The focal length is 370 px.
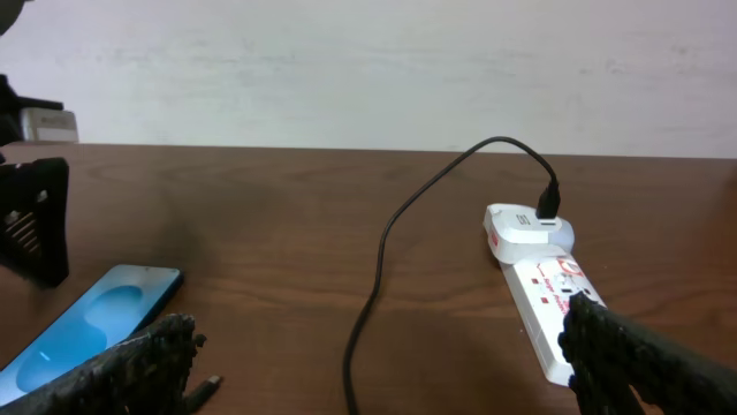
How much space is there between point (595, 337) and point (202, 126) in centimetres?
65.2

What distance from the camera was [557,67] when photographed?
54.4cm

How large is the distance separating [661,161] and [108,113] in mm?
913

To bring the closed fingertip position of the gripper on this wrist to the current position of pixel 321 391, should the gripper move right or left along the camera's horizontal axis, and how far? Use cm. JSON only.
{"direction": "left", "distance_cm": 3.0}

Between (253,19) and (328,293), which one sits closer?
(328,293)

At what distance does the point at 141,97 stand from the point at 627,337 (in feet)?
2.316

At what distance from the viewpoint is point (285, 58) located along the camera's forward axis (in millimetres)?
560

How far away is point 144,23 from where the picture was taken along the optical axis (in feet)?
1.801

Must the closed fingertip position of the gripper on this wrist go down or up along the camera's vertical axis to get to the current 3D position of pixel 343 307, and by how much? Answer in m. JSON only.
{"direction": "down", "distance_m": 0.054}

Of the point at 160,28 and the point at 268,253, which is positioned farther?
the point at 160,28

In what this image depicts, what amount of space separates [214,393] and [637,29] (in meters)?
0.664

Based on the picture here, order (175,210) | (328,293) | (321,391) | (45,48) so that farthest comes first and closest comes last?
(45,48), (175,210), (328,293), (321,391)

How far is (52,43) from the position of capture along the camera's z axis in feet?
1.881

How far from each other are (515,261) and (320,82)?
39.4cm

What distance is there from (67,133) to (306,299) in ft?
0.734

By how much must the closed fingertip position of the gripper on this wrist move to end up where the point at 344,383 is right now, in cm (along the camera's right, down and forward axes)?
(-1.4, 9.1, 17.0)

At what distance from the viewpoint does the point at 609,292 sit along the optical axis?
13.50 inches

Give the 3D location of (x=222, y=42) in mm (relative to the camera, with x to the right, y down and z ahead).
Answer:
(-212, -244, 553)

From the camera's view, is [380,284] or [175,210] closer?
[380,284]

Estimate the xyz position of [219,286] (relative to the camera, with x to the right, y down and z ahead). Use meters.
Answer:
(-0.136, 0.075, 0.347)

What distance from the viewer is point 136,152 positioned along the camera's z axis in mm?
615

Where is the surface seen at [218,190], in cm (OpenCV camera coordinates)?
(-19.9, -2.1, 50.5)

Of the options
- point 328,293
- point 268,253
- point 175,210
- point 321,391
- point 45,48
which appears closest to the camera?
point 321,391

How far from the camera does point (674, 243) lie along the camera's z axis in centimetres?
40.9

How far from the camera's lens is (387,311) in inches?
12.68

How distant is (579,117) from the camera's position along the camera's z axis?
22.83 inches

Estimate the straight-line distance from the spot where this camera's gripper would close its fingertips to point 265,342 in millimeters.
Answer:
226
